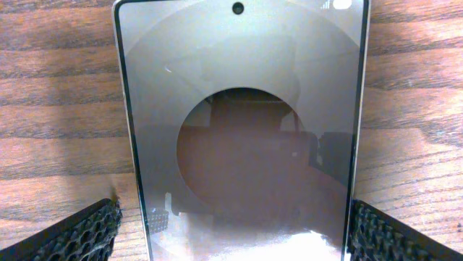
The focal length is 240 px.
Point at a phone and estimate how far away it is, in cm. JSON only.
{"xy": [243, 69], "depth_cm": 8.0}
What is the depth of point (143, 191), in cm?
9.2
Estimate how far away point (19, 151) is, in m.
0.09
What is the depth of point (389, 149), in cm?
9.0
